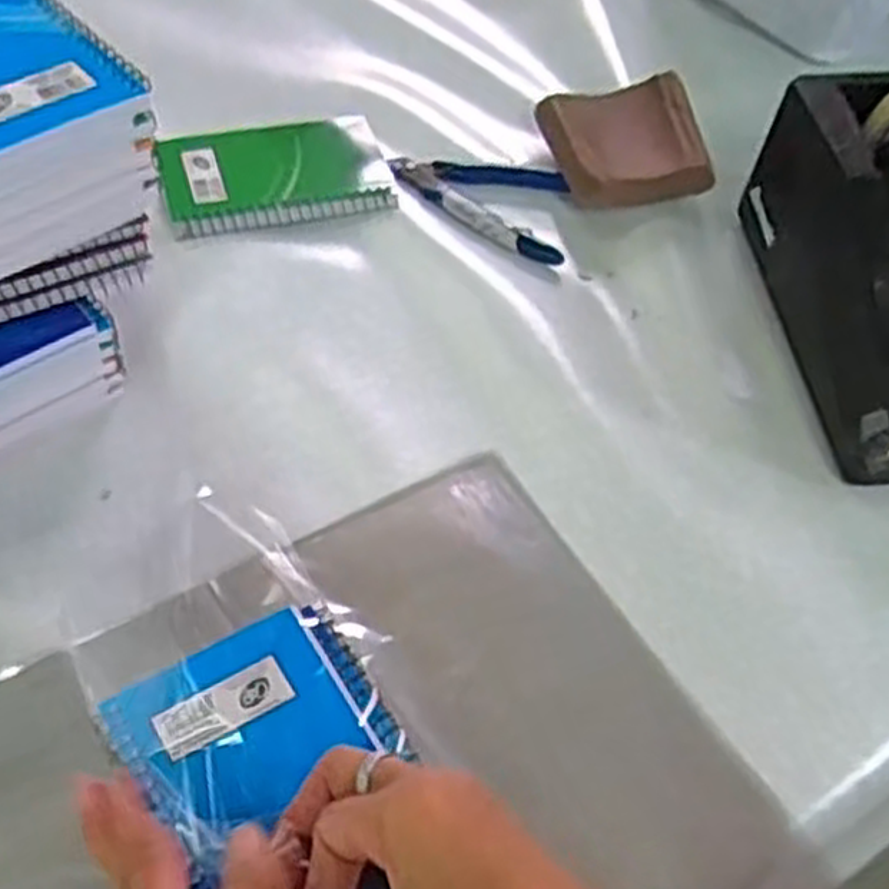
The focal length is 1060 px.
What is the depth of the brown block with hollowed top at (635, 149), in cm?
61.5
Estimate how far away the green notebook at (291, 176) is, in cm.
61.2
